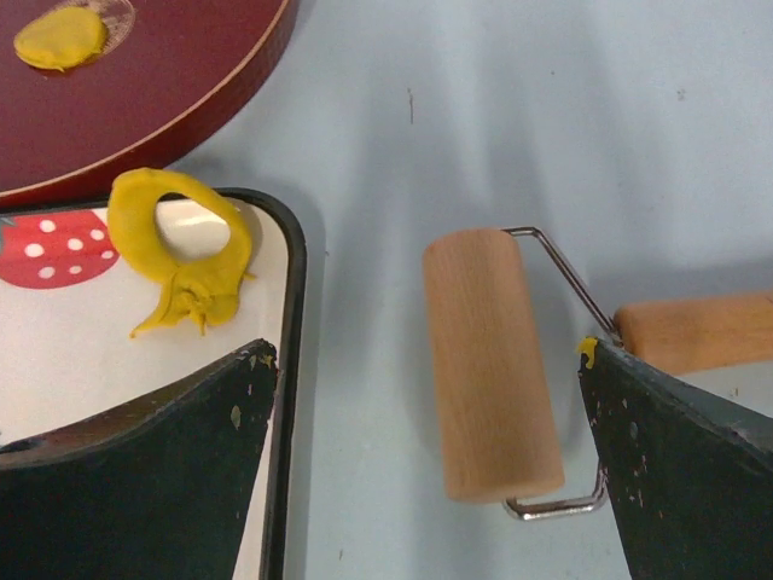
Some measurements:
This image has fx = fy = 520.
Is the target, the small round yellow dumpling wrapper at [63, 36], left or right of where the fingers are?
For the small round yellow dumpling wrapper at [63, 36], it's left.

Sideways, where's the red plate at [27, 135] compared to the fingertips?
I'd say 0.231m to the left.

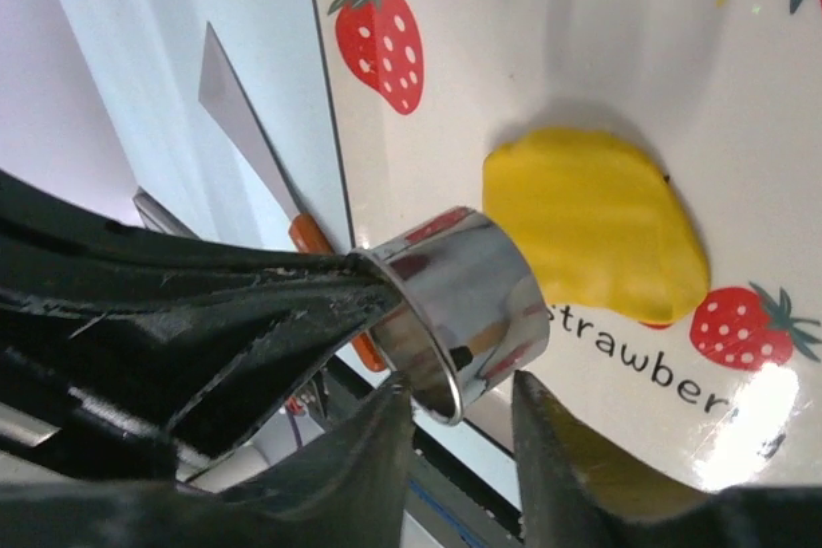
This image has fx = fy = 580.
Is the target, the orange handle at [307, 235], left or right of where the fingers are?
For the orange handle at [307, 235], it's left.

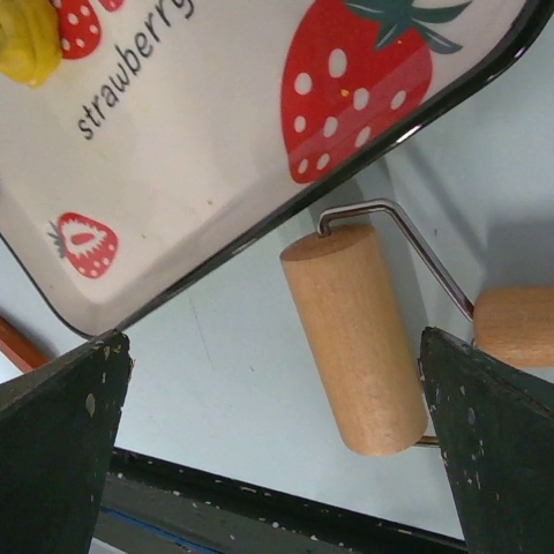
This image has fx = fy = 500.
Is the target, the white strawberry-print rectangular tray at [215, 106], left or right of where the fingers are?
For the white strawberry-print rectangular tray, it's left.

